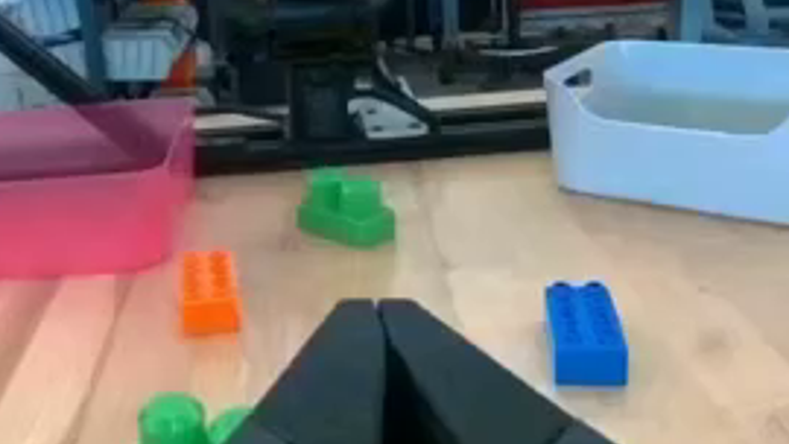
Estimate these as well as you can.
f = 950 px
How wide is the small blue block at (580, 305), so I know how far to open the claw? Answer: around 1.3 inches
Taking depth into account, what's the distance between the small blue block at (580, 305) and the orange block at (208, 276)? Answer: around 7.8 inches
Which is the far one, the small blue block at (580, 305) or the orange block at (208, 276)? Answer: the orange block
